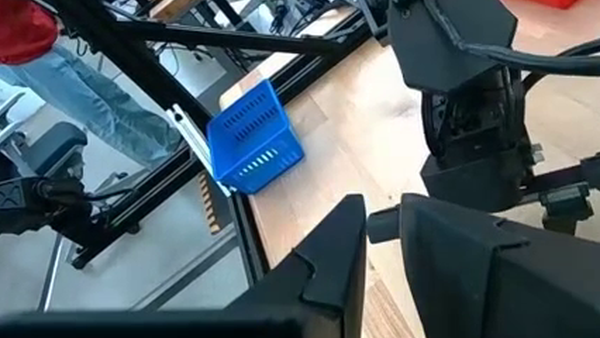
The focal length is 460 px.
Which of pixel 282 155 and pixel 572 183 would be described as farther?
pixel 282 155

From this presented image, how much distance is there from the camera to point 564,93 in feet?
1.308

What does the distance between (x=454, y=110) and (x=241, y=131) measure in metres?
0.457

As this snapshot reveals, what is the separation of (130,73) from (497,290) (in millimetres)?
628

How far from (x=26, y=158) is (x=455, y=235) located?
2.794 m

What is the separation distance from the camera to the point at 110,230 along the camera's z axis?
741 mm

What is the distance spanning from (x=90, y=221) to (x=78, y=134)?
190.8 cm

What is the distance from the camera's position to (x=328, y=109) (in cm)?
62.2

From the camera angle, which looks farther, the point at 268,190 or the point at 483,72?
the point at 268,190

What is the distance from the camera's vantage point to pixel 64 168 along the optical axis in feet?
7.852

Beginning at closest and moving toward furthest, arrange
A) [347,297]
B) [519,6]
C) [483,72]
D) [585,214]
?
[347,297], [483,72], [585,214], [519,6]

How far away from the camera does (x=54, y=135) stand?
8.245 feet

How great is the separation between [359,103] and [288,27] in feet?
7.366

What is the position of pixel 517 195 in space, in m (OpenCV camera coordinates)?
(0.128, 0.015, 0.258)

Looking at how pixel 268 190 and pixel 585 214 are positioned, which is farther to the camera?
pixel 268 190

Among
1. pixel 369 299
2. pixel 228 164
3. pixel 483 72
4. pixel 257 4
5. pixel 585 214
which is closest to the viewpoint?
pixel 483 72

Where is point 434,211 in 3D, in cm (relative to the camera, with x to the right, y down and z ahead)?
(2.7, 0.9, 9.1)

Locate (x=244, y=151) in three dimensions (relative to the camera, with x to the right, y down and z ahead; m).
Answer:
(-0.077, -0.026, 0.664)

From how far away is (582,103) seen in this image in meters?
0.381

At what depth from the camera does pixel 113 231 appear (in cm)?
74.1

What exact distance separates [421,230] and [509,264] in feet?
0.114

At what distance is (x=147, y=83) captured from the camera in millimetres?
632

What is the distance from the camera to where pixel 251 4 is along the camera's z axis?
3169 mm
